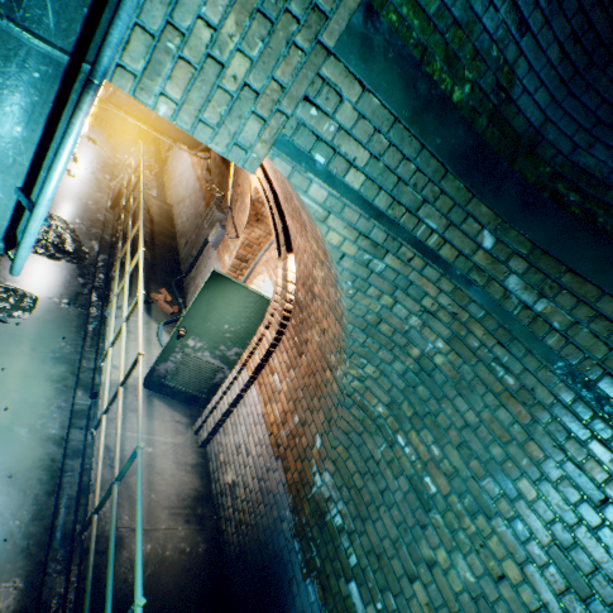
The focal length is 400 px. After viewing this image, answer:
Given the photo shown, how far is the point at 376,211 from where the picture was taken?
2667mm

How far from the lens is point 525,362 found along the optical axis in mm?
2567

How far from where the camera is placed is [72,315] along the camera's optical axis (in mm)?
7816

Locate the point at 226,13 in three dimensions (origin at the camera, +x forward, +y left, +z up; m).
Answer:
(1.83, 0.32, 1.23)

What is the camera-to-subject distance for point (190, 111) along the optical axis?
1.99 metres

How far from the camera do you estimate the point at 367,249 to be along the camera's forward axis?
2.84 m

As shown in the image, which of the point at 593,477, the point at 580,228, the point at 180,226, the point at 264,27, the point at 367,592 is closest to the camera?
the point at 264,27

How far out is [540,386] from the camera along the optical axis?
7.98ft

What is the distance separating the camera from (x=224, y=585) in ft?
13.8

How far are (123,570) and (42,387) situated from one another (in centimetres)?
344

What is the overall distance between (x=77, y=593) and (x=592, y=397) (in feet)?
14.3

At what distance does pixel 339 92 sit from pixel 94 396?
5.86 meters

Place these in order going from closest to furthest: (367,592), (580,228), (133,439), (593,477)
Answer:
(593,477), (580,228), (367,592), (133,439)

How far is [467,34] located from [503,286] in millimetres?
1556

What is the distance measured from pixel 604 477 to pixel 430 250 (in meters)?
1.75

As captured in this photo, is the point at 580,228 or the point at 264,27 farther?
the point at 580,228

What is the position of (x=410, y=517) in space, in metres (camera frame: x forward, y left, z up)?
(2.80, -0.76, -1.55)

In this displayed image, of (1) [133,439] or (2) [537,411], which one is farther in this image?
(1) [133,439]

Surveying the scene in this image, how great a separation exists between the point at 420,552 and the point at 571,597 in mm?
963

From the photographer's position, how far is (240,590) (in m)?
3.97

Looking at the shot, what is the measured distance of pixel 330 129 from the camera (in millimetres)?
2324

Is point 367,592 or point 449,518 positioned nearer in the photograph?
point 449,518

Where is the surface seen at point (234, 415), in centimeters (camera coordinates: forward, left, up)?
(533, 93, -145)
